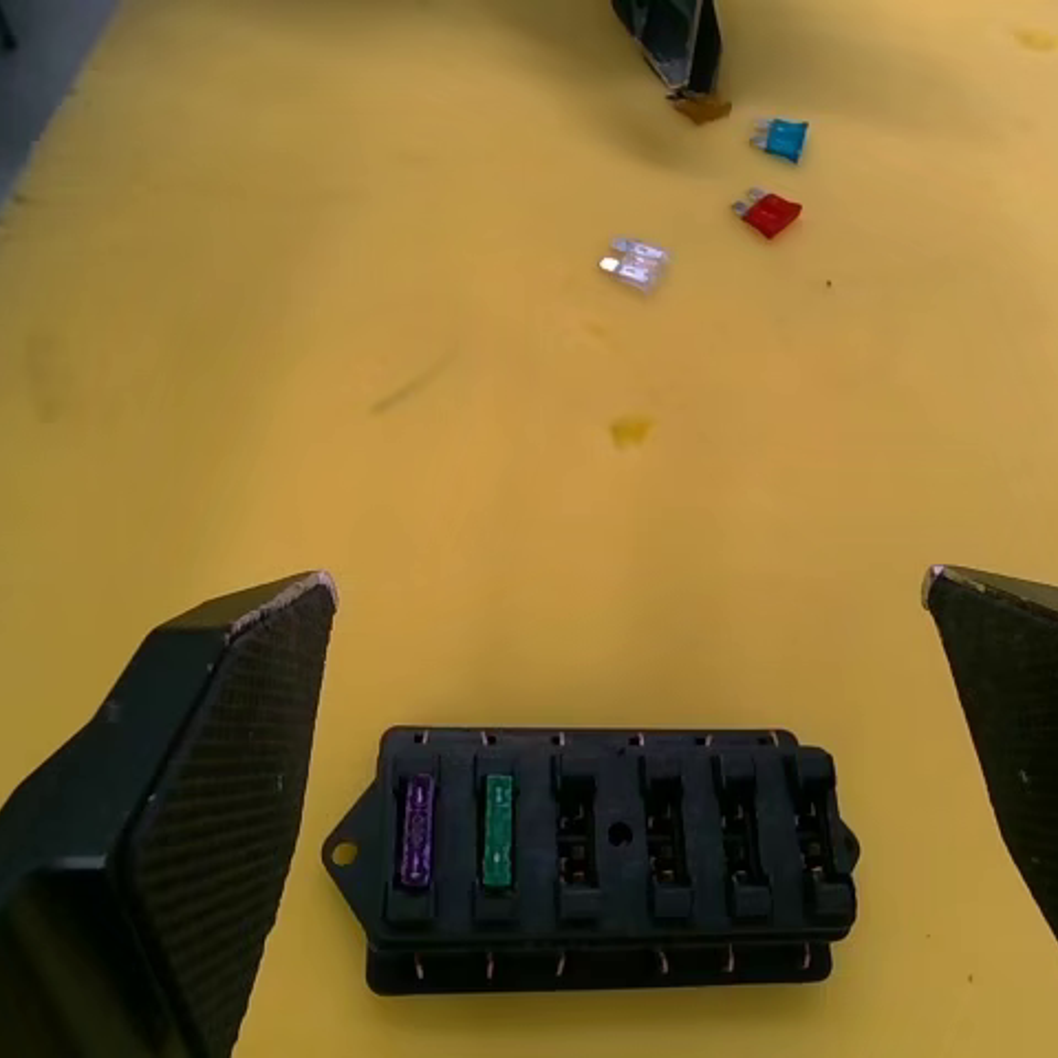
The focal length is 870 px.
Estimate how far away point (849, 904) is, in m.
0.160
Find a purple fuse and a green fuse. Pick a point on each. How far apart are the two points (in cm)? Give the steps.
Purple fuse: pixel (415, 847), depth ~ 15.8 cm
Green fuse: pixel (499, 783), depth ~ 16.5 cm
Offset across the image ~ 1.8 cm
Depth offset = 16.5 - 15.8 = 0.7 cm
Total distance = sqrt(offset across the image**2 + depth offset**2) = sqrt(1.8**2 + 0.7**2) = 1.9 cm
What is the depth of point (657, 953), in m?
0.166
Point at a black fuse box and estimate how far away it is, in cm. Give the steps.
Location: (508, 858)
Edges: (325, 860), (856, 860)
Span in pixels = 856 - 325 = 531 px
Actual span ~ 10.6 cm
Depth = focal length * actual span / span in pixels = 870 * 10.6 / 531 = 17.4 cm
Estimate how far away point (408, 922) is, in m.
0.153
